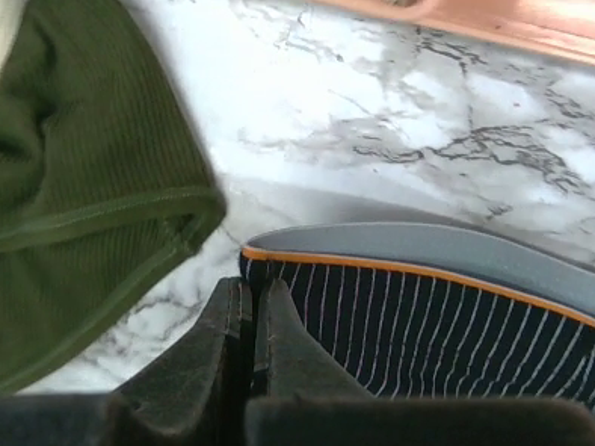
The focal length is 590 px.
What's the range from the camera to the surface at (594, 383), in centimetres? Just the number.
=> 20.2
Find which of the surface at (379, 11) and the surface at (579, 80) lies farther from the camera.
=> surface at (579, 80)
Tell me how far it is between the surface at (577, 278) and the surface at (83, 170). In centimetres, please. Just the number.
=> 15.5
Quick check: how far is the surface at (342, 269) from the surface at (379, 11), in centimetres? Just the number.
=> 11.6
